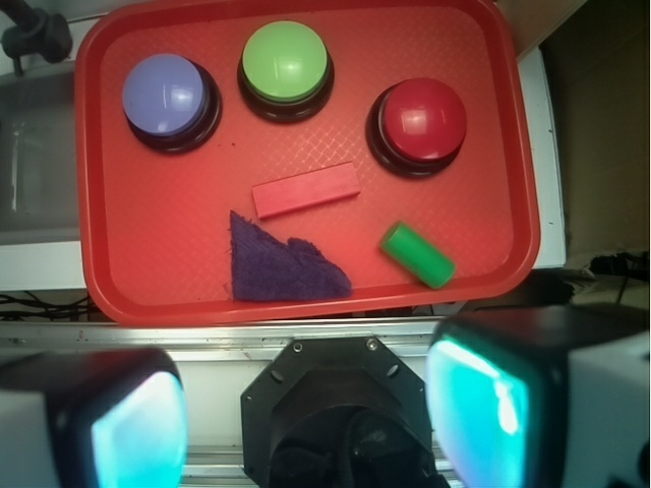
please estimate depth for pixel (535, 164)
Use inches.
13 in
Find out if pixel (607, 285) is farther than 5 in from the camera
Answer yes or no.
yes
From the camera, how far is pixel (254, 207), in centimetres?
30 cm
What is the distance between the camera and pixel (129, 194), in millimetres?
300 mm
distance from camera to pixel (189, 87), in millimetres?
275 mm
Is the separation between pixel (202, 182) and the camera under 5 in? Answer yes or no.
no
